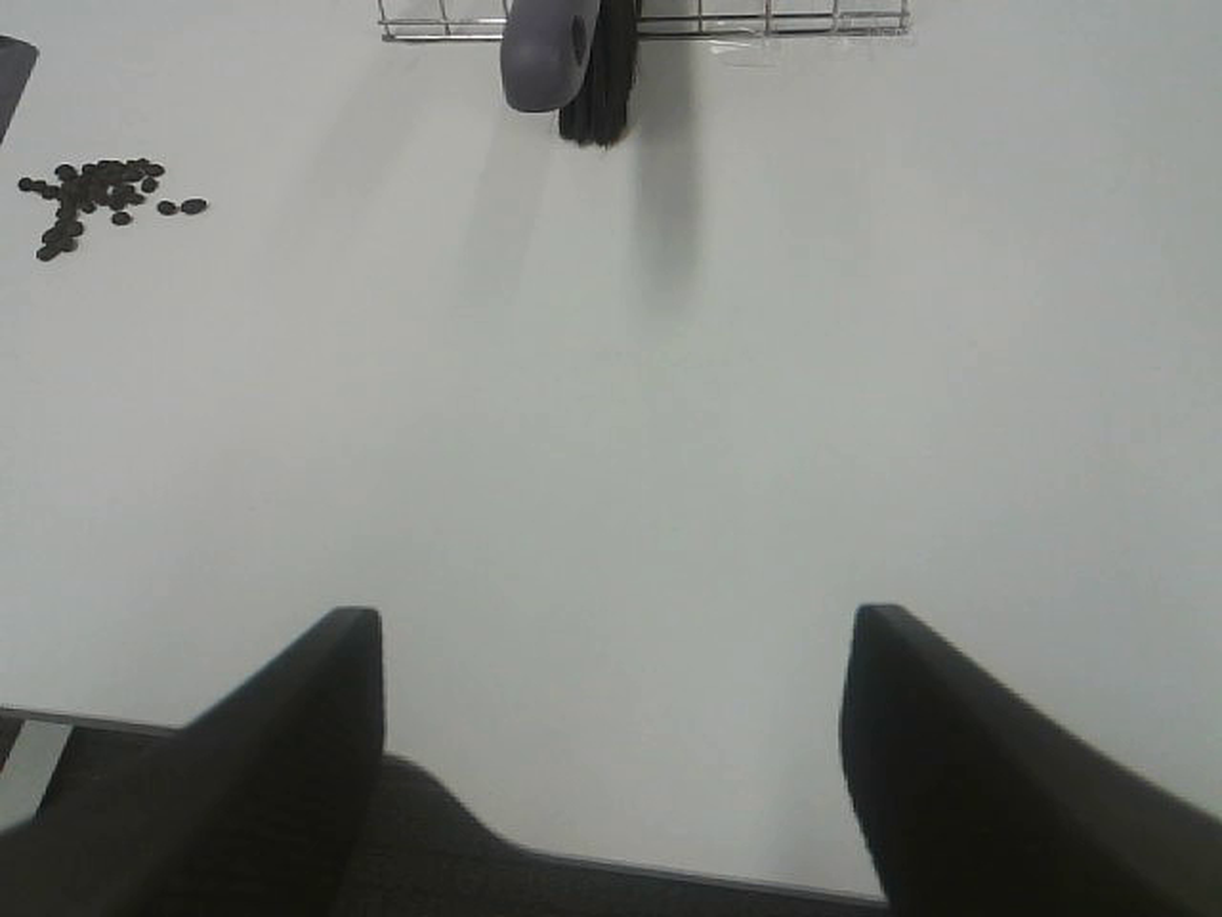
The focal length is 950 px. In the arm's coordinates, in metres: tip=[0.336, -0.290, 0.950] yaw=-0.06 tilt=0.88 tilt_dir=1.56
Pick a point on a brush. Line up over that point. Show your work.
Brush: pixel (604, 92)
Where the gripper would land: (637, 856)
Gap right in the picture ~ -0.010 m
Gap up in the picture ~ 0.361 m
Picture right, in the arm's axes = (cos(yaw), sin(yaw)) = (cos(-0.06), sin(-0.06)) = (0.998, -0.060)
Picture up, in the arm's axes = (-sin(yaw), cos(yaw)) = (0.060, 0.998)
Move = gap right * picture right + gap up * picture up = -0.010 * (0.998, -0.060) + 0.361 * (0.060, 0.998) = (0.012, 0.361) m
Goal = tip + move = (0.336, -0.290) + (0.012, 0.361) = (0.348, 0.071) m
Length of the move = sqrt(0.012**2 + 0.361**2) = 0.361 m
Already lined up (within 0.02 m)? 0.361 >= 0.02, so no
